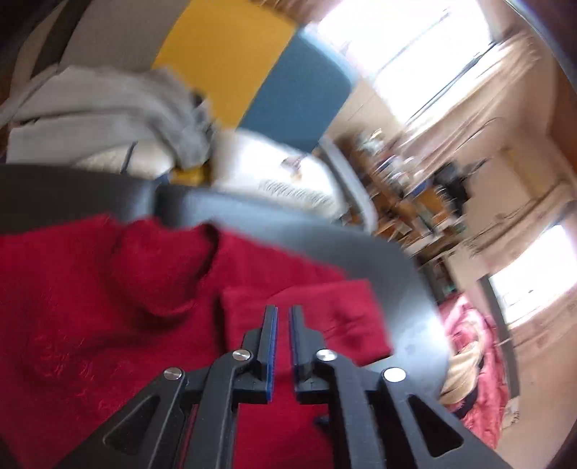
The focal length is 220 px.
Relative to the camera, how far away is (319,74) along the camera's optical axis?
63.1cm

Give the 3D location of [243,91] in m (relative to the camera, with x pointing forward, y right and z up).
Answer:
(0.590, -0.136, 0.525)

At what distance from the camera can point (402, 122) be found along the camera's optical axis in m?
1.213

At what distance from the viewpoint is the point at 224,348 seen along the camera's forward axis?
193mm

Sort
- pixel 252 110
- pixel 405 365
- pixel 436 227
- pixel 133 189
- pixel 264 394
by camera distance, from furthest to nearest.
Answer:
pixel 436 227 > pixel 252 110 > pixel 405 365 > pixel 133 189 > pixel 264 394

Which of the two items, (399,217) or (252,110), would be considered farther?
(399,217)

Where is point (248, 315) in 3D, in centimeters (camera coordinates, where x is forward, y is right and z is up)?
(20.9, -3.5, -6.3)

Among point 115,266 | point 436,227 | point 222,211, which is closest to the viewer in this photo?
point 115,266

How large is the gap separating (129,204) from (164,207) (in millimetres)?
49

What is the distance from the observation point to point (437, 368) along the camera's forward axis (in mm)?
467

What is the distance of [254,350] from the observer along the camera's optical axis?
0.267ft

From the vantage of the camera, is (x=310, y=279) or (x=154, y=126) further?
(x=154, y=126)

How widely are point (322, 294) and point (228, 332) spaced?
132 mm

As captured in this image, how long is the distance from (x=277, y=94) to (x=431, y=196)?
1739 millimetres

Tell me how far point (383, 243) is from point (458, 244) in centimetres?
224.5

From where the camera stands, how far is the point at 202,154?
0.555 meters

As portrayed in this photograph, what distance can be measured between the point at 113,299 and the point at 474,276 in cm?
288.5

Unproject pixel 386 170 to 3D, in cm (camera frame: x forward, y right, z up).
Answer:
(113.2, 59.4, 46.2)

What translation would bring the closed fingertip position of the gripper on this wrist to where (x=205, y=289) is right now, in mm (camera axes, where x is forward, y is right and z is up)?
(73, -76, -3)

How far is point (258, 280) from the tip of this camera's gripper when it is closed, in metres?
0.131

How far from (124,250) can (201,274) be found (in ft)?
0.262

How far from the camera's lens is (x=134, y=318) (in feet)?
0.486

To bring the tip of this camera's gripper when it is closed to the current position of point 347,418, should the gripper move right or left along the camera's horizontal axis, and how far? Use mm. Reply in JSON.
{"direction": "right", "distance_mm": 17}

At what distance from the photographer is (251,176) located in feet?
1.838

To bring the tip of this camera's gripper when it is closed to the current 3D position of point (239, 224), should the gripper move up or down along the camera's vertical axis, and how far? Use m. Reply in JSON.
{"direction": "up", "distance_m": 0.072}

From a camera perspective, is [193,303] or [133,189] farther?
[133,189]

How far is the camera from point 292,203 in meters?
0.661
